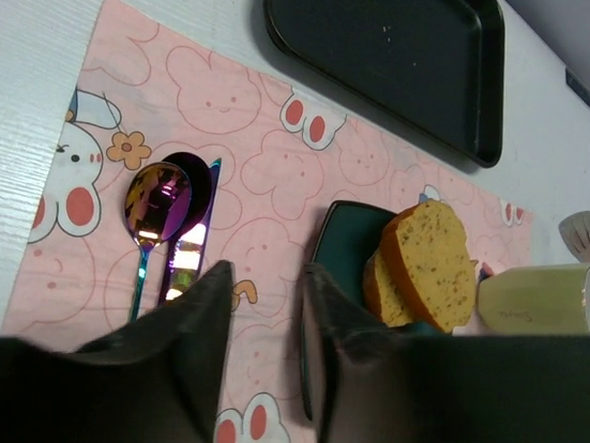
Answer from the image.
camera range to the spot at (351, 176)	15 in
shallower of the spot at (49, 199) and the spot at (528, 212)	the spot at (49, 199)
foreground pick, the spot at (53, 281) vs the spot at (205, 73)	the spot at (53, 281)
